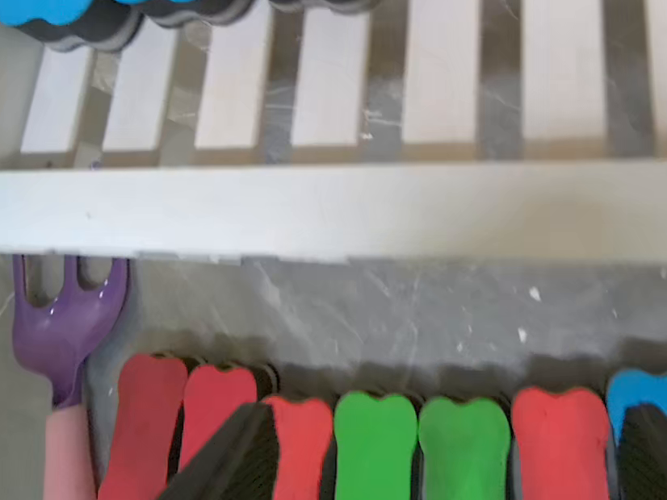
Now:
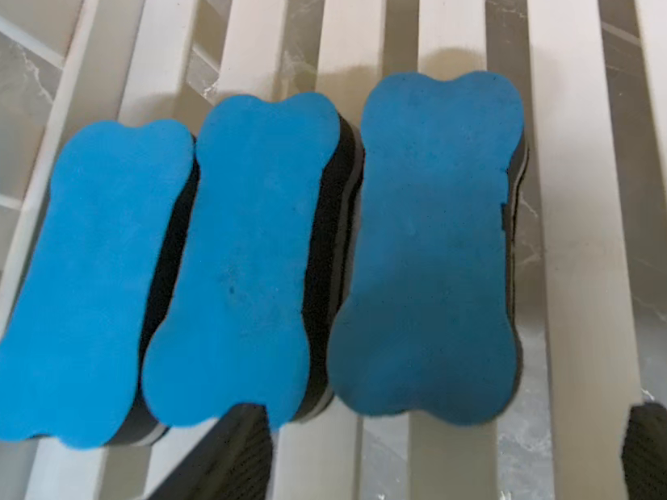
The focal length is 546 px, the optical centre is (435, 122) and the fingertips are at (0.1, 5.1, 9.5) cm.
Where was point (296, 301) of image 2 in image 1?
out of view
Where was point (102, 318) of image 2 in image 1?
out of view
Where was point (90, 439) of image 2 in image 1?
[66, 14]
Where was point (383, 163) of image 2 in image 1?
out of view
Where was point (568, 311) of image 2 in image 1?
out of view
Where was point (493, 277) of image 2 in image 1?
out of view
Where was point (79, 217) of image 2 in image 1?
out of view
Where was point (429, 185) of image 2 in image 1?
out of view
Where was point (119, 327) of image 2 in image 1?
out of view
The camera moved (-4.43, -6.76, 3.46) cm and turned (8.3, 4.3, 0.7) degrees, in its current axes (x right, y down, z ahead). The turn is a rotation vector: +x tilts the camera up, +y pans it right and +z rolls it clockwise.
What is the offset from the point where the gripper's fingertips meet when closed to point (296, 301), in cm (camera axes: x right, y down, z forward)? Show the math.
Same point in image 1: out of view, so can't triangulate
Depth by eye ≈ 11.8 cm
Right of the camera ≈ -3.0 cm
Down from the camera ≈ 3.6 cm
Offset = (right, down, depth) - fingertips = (-3.0, 3.6, 11.8) - (0.1, 5.1, 9.5) = (-3.1, -1.5, 2.3) cm
Between the fingers? no
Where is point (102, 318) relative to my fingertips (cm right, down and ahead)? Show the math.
Same point in image 1: out of view, so can't triangulate
Depth by eye ≈ 12.4 cm
Right of the camera ≈ -7.6 cm
Down from the camera ≈ 4.2 cm
Offset = (right, down, depth) - fingertips = (-7.6, 4.2, 12.4) - (0.1, 5.1, 9.5) = (-7.7, -0.9, 2.9) cm
Between the fingers? no
